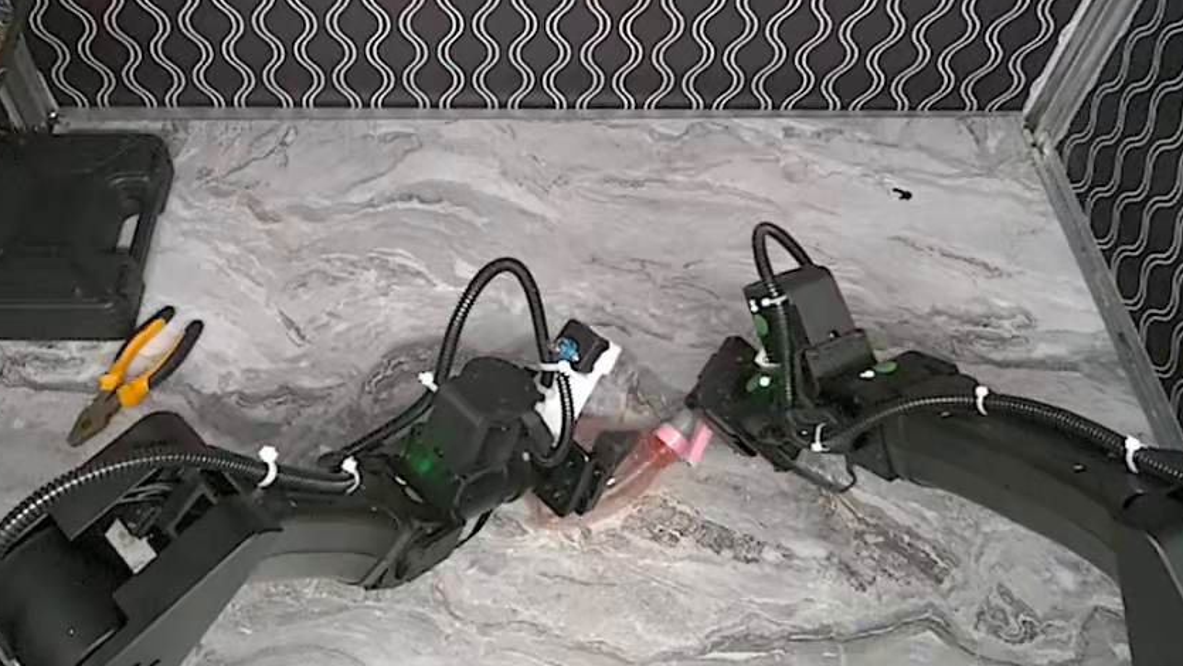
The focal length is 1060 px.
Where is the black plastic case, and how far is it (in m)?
(54, 231), 1.058 m
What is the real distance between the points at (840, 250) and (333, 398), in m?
0.544
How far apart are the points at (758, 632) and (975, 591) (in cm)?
19.2
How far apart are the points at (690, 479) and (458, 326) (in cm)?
35.7
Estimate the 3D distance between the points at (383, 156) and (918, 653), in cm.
71.9
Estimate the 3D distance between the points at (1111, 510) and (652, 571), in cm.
45.9
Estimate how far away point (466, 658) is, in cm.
85.5
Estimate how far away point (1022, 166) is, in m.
1.194
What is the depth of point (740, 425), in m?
0.835
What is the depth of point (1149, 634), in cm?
47.8
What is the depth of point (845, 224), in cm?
113.7
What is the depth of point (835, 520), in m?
0.928
